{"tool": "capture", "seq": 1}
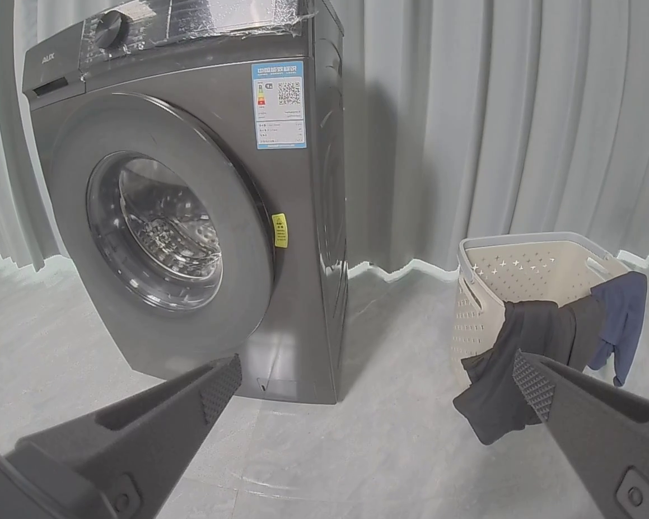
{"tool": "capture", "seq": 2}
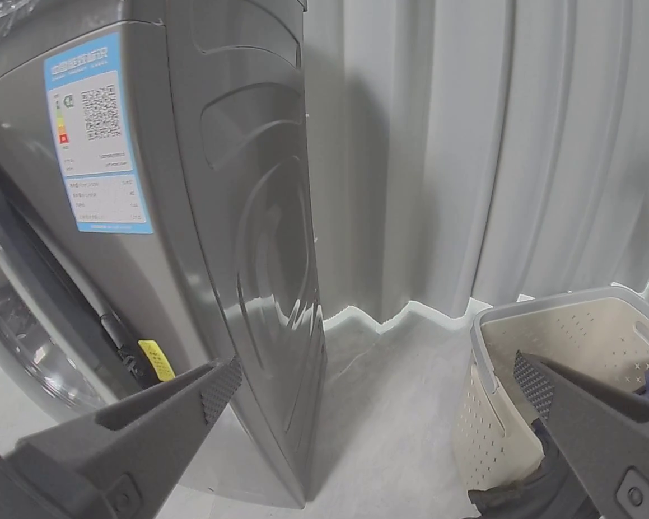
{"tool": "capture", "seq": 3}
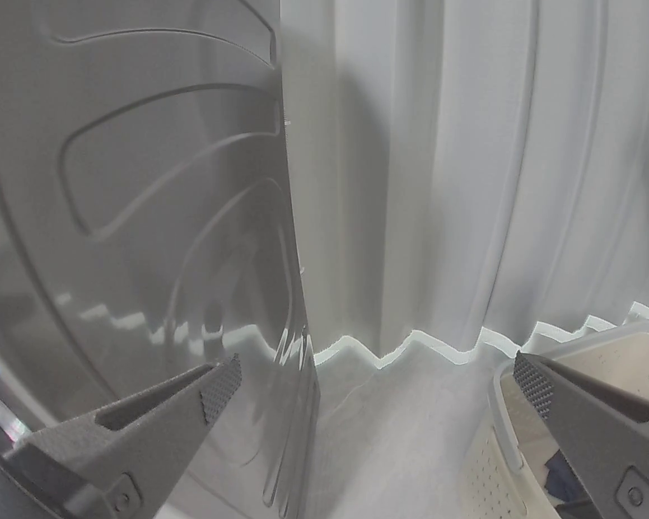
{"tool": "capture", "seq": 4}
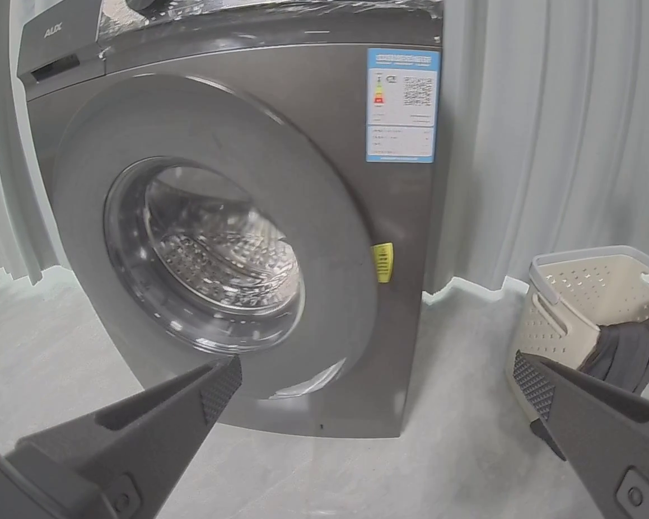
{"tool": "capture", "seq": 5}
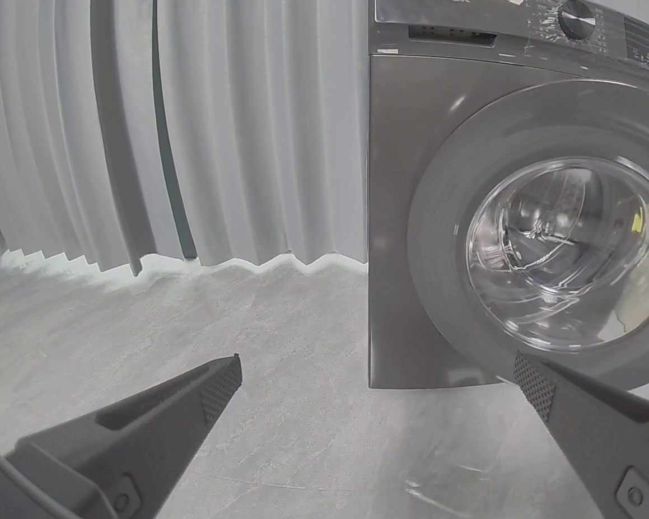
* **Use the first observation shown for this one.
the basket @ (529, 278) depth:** 663 mm
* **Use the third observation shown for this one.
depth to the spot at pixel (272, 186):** 338 mm
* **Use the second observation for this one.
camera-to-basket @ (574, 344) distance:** 469 mm
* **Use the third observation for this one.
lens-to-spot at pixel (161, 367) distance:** 156 mm
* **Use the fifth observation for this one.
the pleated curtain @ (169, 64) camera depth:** 762 mm
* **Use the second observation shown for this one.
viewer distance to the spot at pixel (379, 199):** 662 mm
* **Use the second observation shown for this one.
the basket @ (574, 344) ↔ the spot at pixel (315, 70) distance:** 794 mm
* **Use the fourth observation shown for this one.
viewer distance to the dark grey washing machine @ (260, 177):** 267 mm
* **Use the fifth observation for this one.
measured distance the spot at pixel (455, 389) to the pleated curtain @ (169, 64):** 1255 mm
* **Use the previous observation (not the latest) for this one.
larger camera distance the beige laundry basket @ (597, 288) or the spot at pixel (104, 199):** the beige laundry basket @ (597, 288)
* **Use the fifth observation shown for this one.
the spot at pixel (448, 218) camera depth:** 395 mm
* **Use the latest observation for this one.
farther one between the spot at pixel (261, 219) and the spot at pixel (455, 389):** the spot at pixel (261, 219)
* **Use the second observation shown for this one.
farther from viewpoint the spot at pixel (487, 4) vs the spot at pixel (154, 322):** the spot at pixel (487, 4)
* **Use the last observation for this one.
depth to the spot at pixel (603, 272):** 396 mm
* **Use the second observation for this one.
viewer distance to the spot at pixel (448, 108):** 578 mm
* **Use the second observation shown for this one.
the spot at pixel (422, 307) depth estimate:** 912 mm
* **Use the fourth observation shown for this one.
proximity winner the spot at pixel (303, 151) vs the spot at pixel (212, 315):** the spot at pixel (303, 151)
